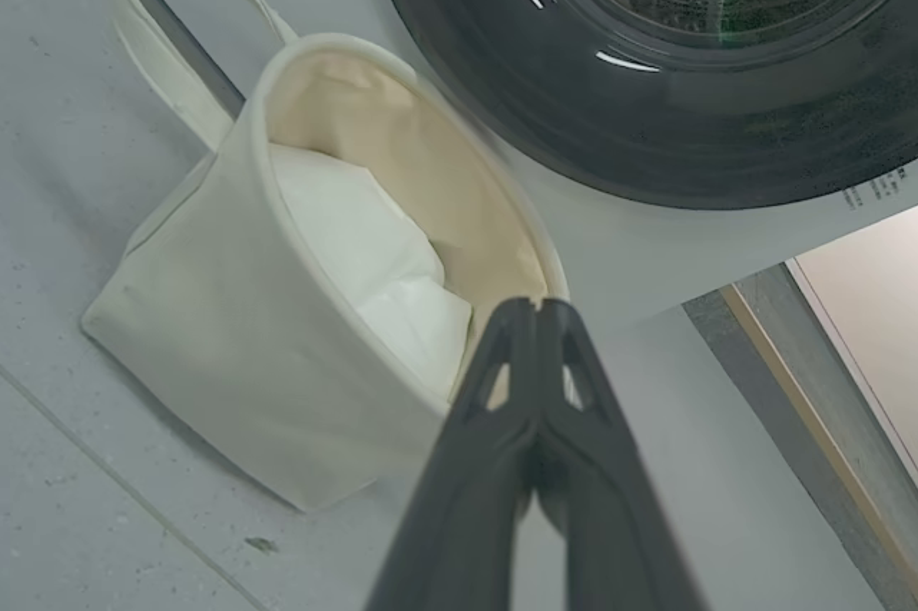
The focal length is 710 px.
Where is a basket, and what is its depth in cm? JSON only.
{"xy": [244, 344], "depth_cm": 44.0}
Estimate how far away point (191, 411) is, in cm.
49.9
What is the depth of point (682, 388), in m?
1.290
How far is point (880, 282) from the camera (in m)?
1.770
